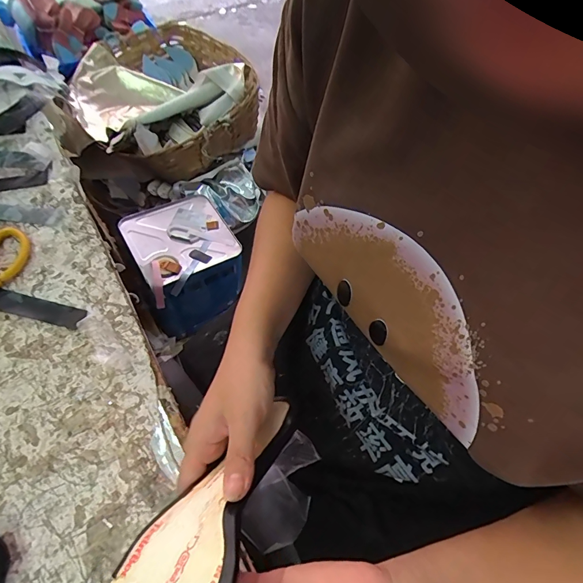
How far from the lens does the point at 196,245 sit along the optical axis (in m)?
1.019

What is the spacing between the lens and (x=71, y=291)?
44.4cm

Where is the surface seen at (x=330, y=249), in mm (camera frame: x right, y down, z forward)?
(29, -31, 283)

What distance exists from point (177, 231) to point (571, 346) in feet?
3.221

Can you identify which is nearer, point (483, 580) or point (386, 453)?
point (483, 580)

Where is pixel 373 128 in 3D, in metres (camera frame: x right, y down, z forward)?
(0.049, -0.098, 0.233)

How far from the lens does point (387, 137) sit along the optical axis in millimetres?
227

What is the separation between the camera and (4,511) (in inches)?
12.91

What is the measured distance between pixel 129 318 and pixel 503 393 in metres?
0.363

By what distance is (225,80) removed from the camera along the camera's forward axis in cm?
109.7

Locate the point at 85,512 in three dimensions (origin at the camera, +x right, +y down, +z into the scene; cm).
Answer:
(-17.4, 18.7, 32.8)

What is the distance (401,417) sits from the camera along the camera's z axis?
13.18 inches

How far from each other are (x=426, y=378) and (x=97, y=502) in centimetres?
29.4

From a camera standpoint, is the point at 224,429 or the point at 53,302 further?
the point at 53,302

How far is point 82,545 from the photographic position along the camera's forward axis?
0.315 m

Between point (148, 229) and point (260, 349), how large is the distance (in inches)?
32.24

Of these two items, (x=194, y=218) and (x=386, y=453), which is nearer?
(x=386, y=453)

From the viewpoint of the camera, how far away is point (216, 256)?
1003 mm

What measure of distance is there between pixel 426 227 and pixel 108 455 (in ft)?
1.091

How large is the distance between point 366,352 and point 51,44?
147.6cm

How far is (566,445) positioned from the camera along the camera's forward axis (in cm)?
20.5

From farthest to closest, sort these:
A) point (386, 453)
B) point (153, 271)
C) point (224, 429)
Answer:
point (153, 271), point (386, 453), point (224, 429)

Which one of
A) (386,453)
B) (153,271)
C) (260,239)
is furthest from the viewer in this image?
(153,271)
